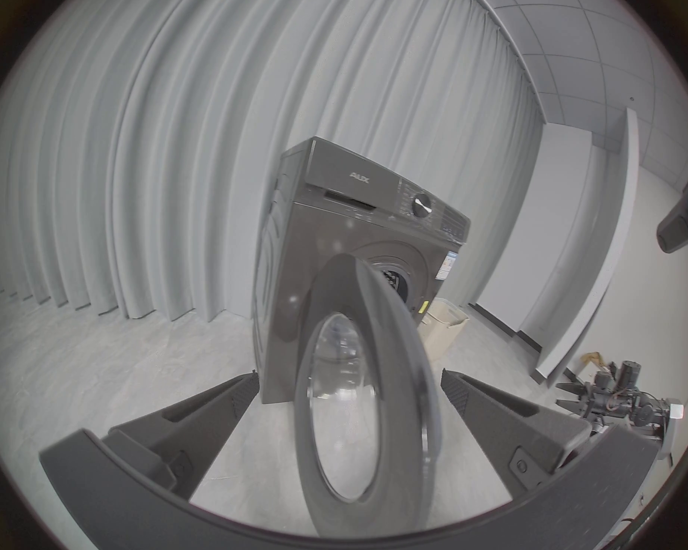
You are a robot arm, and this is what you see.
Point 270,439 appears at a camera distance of fifty-one centimetres.
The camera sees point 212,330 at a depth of eighty-four centimetres.
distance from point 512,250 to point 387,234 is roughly two hundred sixty-eight centimetres
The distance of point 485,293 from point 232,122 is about three hundred twelve centimetres.
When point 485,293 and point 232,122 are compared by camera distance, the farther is point 485,293.
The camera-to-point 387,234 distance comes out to forty-six centimetres.
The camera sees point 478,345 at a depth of one hundred fifty-four centimetres.
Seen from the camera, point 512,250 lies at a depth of two hundred six centimetres.
